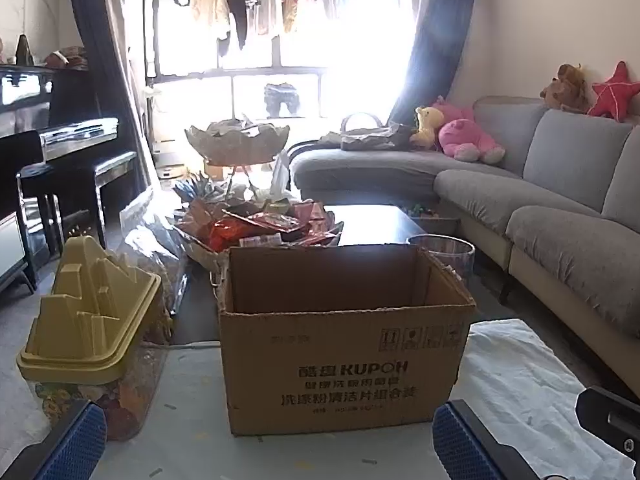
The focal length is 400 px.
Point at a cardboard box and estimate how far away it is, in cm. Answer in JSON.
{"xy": [343, 338], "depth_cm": 33.2}
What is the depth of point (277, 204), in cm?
74.9
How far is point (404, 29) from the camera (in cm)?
278.2
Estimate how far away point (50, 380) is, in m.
0.34
